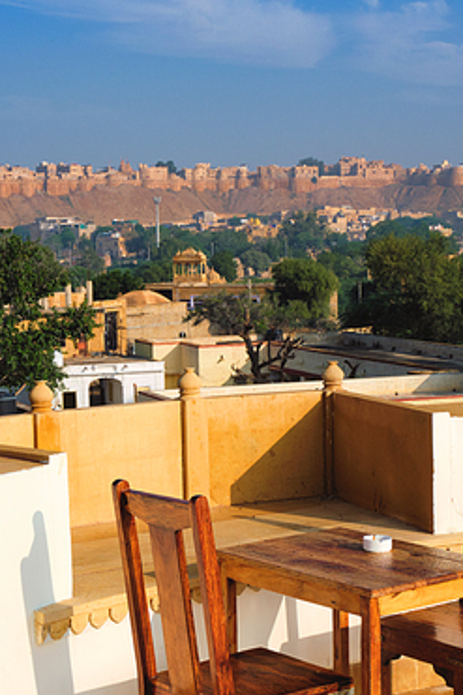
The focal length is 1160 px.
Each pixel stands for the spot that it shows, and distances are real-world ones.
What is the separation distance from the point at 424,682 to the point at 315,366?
3263cm

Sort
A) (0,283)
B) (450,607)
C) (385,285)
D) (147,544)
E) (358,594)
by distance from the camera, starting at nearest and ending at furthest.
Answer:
1. (358,594)
2. (450,607)
3. (147,544)
4. (0,283)
5. (385,285)

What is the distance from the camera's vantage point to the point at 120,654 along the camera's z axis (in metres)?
5.29

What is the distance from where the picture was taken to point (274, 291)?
74.3 meters

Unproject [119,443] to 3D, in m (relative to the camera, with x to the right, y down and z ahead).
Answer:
(-0.68, 0.58, 6.99)

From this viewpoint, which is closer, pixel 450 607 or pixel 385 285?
pixel 450 607

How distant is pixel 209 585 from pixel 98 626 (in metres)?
1.12

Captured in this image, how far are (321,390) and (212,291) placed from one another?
64.2m

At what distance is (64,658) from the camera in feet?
16.7

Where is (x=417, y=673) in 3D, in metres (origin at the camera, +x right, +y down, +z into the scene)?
(1.02, 1.79, 6.32)

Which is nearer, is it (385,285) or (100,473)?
(100,473)

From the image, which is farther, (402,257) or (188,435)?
(402,257)

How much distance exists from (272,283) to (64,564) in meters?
74.1

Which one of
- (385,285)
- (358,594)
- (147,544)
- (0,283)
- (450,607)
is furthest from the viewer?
(385,285)

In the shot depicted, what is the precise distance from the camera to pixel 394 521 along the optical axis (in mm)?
6850

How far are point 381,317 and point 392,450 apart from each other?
53464 mm

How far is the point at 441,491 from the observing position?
6488 mm

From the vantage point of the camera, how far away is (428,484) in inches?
257

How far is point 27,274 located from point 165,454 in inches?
1145

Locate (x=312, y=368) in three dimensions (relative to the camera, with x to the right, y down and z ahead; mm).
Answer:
(2704, 700, 38847)

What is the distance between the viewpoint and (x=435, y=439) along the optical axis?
21.1 ft

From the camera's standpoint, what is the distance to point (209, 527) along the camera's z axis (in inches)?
165

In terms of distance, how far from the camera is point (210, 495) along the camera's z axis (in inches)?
297
